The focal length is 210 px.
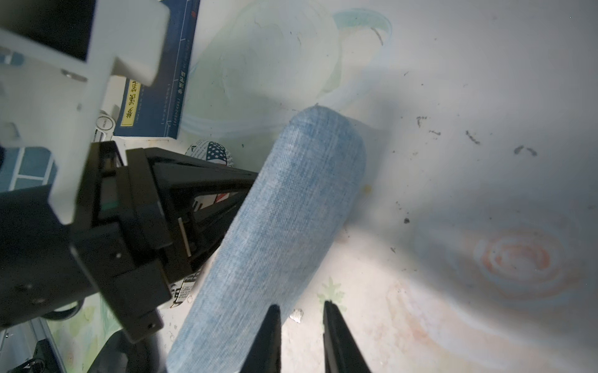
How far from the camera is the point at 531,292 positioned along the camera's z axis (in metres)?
0.107

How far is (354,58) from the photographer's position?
0.172 m

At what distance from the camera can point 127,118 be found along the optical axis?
309 mm

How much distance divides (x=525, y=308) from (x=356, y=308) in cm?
8.9

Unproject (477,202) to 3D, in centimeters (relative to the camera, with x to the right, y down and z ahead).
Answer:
(10.5, 0.9, 12.2)

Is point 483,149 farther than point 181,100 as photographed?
No

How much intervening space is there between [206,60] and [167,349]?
1.029 ft

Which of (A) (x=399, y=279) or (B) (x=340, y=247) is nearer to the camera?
(A) (x=399, y=279)

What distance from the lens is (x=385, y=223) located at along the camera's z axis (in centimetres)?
14.4

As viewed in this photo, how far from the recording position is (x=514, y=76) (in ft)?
0.404

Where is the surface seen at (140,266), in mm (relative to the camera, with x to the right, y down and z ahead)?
(-69, 33, 91)

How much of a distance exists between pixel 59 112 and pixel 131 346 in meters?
0.248

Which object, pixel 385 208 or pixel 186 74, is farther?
pixel 186 74

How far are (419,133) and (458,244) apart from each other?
2.74 inches

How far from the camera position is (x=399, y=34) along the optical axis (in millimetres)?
158

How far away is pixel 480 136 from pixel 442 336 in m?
0.114

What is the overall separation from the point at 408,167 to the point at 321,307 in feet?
0.374

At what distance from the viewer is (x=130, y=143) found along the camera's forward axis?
32.1 cm

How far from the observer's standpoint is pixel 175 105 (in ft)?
0.877

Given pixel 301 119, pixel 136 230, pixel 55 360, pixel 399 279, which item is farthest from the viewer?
pixel 55 360

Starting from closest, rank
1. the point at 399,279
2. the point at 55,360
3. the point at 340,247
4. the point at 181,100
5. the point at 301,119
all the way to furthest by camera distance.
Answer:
the point at 301,119 → the point at 399,279 → the point at 340,247 → the point at 181,100 → the point at 55,360

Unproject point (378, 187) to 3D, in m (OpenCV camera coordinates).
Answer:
(0.057, 0.001, 0.149)

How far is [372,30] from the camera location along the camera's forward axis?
168mm
